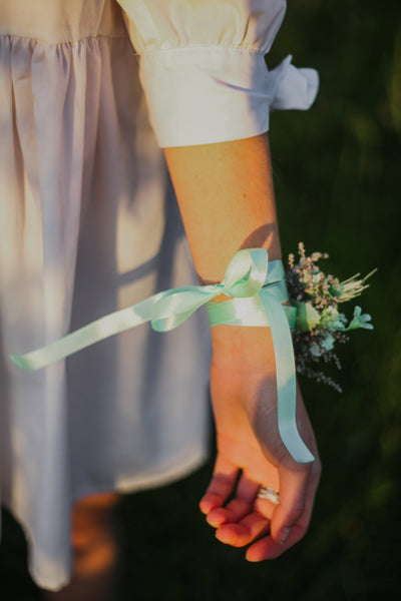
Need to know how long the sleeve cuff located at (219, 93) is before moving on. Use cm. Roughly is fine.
About 13 centimeters.
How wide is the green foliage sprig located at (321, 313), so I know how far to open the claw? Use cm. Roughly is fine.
About 6 centimeters.
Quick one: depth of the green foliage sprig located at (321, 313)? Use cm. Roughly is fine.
About 71 centimeters.
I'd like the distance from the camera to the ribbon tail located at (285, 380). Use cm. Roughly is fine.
About 63 centimeters.
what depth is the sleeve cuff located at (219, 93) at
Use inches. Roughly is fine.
About 24 inches.
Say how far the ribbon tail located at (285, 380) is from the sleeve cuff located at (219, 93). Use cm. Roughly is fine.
About 22 centimeters.
